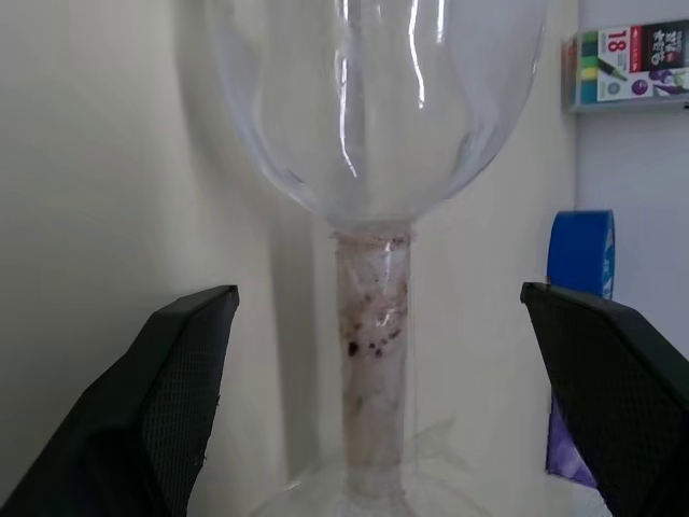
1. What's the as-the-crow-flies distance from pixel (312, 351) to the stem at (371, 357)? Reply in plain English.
The stem at (371, 357) lies at a distance from pixel (312, 351) of about 1.2 in.
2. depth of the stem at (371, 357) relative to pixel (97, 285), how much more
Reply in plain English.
Compared with pixel (97, 285), the stem at (371, 357) is farther from the lens by 1.0 in.
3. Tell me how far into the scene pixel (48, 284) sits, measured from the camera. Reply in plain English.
Along the camera's viewing axis, pixel (48, 284) is 2.8 in out.
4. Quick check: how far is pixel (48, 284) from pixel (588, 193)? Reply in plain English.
Measured point to point, pixel (48, 284) and pixel (588, 193) are 22.1 in apart.
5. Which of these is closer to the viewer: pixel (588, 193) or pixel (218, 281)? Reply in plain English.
Between pixel (588, 193) and pixel (218, 281), the one that comes first in depth is pixel (218, 281).
